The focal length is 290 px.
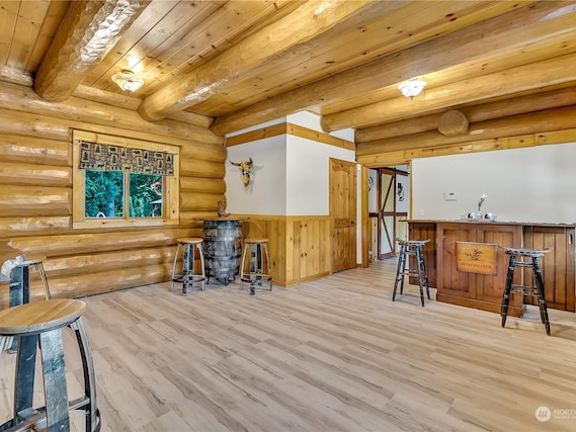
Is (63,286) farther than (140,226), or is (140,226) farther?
(140,226)

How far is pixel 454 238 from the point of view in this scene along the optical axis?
152 inches

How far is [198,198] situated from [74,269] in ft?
7.19

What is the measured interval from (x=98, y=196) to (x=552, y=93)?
6.77 m

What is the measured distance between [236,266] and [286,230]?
1.03m

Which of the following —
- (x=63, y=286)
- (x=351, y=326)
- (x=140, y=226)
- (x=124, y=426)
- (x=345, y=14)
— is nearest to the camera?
(x=124, y=426)

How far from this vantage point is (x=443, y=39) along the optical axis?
2.93 m

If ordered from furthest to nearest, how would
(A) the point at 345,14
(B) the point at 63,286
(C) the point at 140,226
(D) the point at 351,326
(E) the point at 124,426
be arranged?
(C) the point at 140,226 > (B) the point at 63,286 > (D) the point at 351,326 > (A) the point at 345,14 > (E) the point at 124,426

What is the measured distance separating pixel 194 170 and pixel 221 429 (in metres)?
4.45

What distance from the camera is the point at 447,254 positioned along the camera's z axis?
390cm

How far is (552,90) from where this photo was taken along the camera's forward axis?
13.5 feet

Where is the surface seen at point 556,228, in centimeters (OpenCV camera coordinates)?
(309, 14, 338)

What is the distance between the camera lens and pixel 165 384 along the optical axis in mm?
2067

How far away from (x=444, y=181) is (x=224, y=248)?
13.2 feet

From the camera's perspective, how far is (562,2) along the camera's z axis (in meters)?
2.32

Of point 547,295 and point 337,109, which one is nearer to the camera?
point 547,295

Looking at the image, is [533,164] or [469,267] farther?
[533,164]

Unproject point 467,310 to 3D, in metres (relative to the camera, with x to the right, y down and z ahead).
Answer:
(2.23, 1.17, 3.64)

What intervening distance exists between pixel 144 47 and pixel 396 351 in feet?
13.0

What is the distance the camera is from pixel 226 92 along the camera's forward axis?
441 cm

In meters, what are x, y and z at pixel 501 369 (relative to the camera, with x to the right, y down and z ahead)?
(1.66, 1.20, 2.28)

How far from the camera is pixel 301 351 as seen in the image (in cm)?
255

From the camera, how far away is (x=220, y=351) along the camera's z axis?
8.36ft
